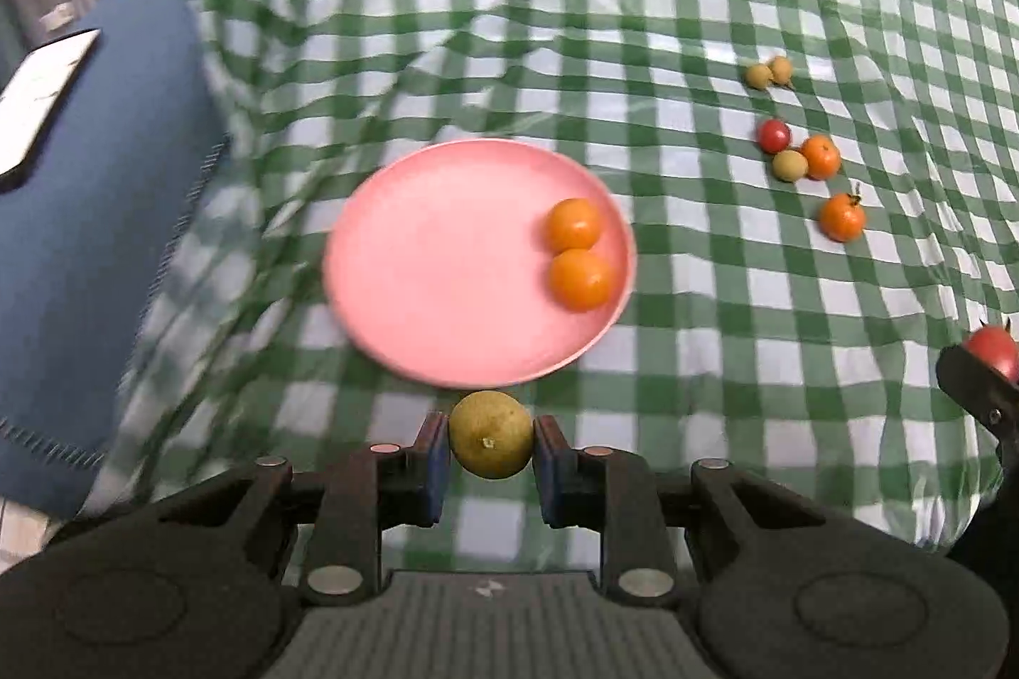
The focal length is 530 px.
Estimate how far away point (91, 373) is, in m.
0.240
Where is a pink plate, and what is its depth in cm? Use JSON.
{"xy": [437, 264], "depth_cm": 35.1}
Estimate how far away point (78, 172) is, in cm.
24.4
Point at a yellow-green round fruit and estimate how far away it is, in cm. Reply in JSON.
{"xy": [492, 440], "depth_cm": 13.1}
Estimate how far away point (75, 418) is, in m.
0.221
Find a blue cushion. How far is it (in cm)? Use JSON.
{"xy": [60, 264], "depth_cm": 22.6}
